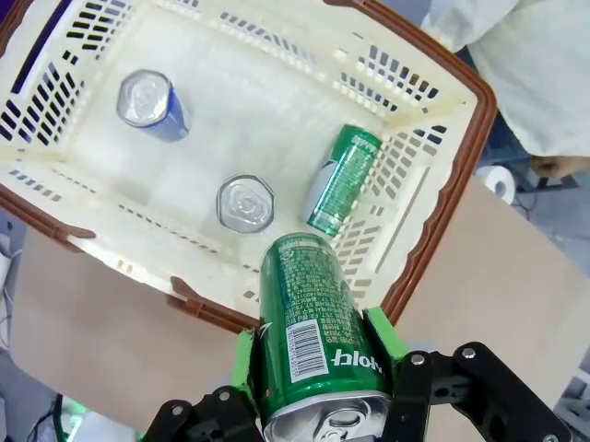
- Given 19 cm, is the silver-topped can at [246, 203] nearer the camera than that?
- no
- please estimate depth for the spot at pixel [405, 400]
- 8.3 cm
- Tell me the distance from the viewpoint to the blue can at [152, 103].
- 24.5 cm
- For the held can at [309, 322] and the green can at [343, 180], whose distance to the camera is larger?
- the green can
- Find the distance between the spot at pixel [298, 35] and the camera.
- 30.9 cm
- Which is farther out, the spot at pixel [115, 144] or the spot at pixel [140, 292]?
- the spot at pixel [140, 292]
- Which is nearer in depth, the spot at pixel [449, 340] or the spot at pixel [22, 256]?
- the spot at pixel [22, 256]
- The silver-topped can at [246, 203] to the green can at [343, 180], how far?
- 13.4 cm
